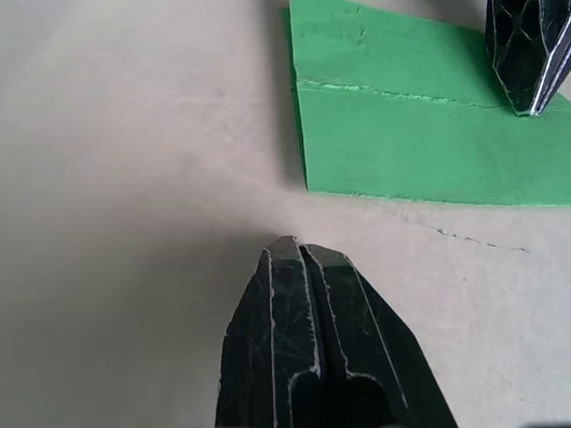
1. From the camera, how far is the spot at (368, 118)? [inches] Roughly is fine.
5 inches.
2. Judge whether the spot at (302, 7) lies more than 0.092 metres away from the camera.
Yes.
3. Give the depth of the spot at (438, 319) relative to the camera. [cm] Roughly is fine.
11 centimetres.
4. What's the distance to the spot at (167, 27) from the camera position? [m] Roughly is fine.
0.12 metres.
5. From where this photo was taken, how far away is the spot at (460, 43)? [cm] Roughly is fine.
16 centimetres.
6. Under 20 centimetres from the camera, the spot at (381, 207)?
Yes.
